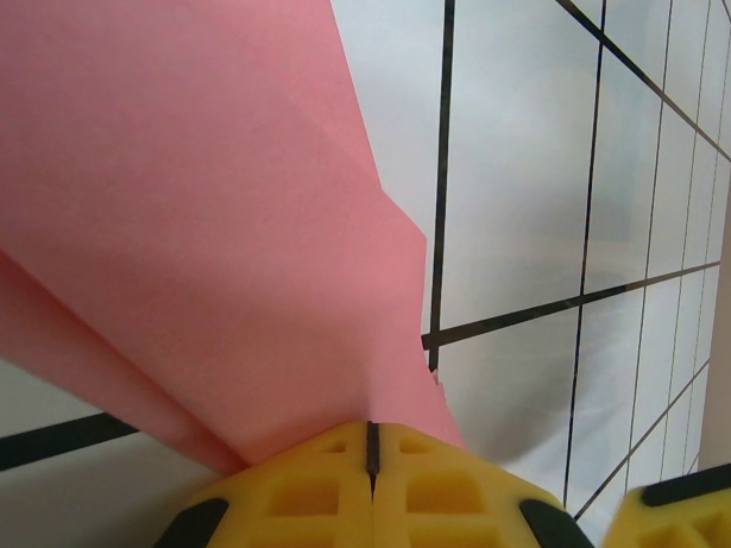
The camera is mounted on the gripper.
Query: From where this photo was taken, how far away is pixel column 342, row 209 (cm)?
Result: 8.8 cm
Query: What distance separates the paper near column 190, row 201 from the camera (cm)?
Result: 6.7 cm
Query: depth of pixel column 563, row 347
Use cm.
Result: 17.7 cm
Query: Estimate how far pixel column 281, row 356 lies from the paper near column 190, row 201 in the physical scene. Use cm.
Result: 3.0 cm
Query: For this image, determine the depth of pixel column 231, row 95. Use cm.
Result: 7.0 cm
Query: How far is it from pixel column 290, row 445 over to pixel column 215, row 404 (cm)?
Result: 1.8 cm
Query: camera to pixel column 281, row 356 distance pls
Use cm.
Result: 8.1 cm
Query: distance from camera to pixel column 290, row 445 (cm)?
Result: 8.4 cm
